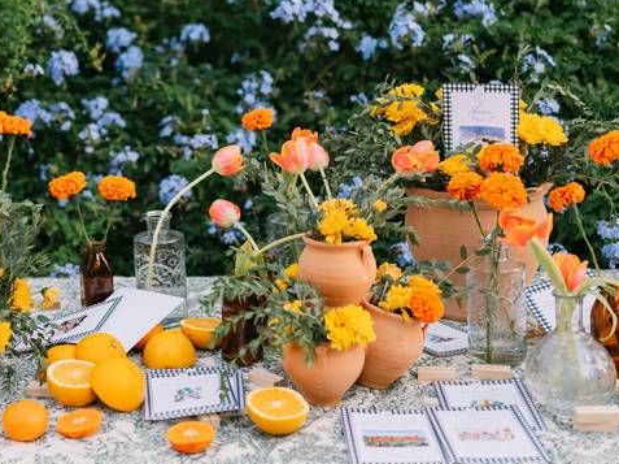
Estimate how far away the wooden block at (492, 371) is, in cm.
163.5
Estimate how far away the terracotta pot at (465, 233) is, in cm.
184.5
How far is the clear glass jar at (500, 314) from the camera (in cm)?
168.8
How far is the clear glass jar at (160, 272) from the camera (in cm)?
192.0
